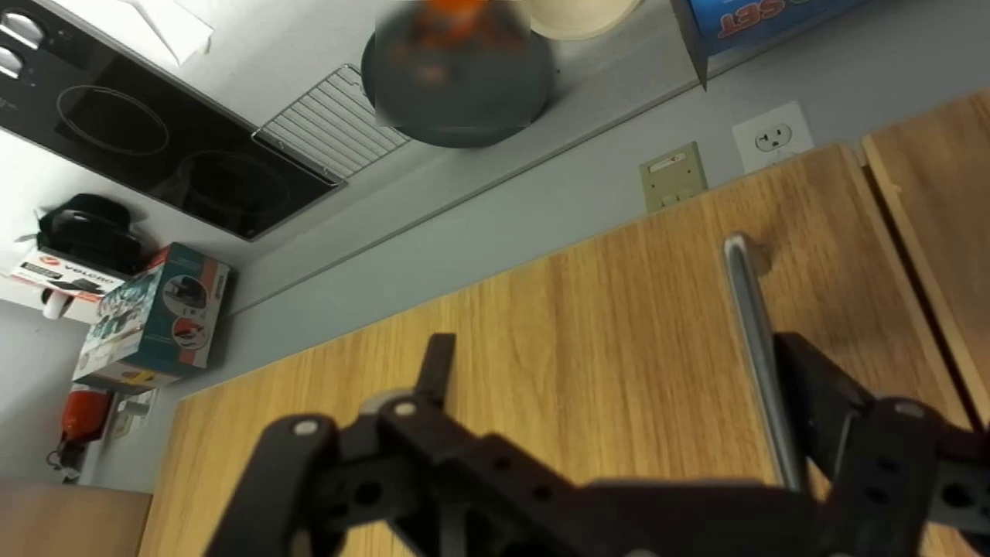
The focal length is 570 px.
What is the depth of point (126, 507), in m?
0.360
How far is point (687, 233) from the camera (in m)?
0.212
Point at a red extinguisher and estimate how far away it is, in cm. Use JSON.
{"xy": [83, 414], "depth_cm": 136.8}
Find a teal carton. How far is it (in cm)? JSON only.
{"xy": [166, 317], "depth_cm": 110.7}
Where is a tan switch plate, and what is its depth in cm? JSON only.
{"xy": [672, 177], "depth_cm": 65.6}
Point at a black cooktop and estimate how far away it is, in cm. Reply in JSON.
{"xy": [155, 131], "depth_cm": 88.9}
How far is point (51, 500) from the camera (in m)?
0.334
